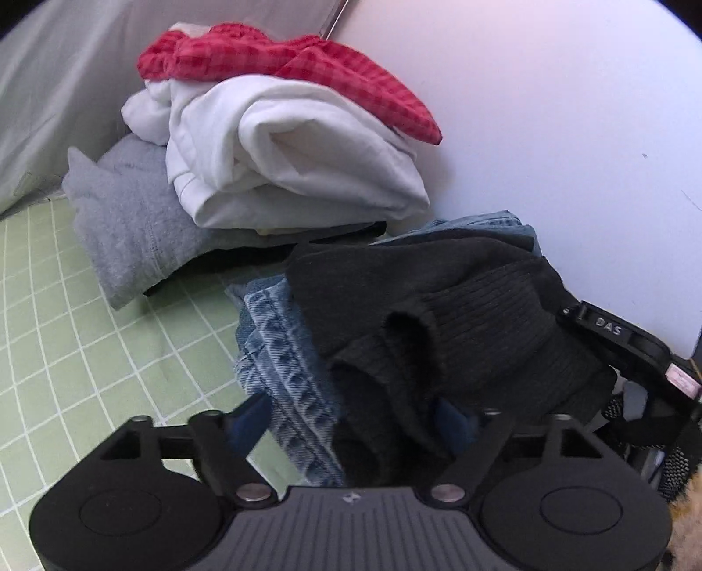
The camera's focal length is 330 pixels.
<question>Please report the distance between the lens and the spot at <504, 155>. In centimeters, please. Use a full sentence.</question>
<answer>The spot at <504, 155> has a depth from the camera of 31.5 cm.</answer>
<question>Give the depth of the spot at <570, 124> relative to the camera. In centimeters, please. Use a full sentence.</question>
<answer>The estimated depth of the spot at <570, 124> from the camera is 24.8 cm.</answer>
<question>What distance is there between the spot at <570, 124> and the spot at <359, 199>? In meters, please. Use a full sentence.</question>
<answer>The real-world distance between the spot at <570, 124> and the spot at <359, 199> is approximately 0.252 m.</answer>
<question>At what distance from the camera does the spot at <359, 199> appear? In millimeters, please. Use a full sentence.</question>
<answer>From the lens, the spot at <359, 199> is about 237 mm away.</answer>
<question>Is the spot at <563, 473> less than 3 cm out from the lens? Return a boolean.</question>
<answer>false</answer>
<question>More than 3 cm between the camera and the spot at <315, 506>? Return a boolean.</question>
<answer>true</answer>
